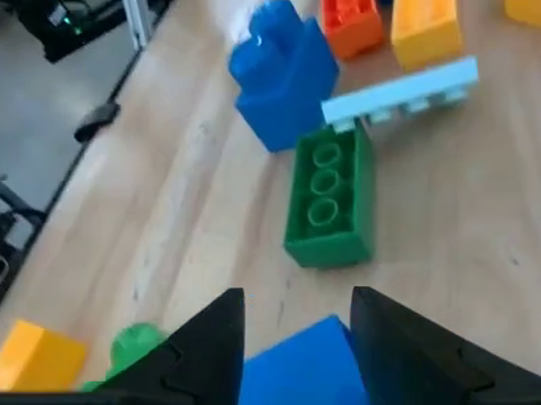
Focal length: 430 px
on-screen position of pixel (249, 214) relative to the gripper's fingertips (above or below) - above
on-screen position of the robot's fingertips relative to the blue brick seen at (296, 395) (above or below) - above
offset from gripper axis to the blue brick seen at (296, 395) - 0.2 centimeters to the right; 3.6 centimeters down
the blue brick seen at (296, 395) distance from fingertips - 3.7 centimeters
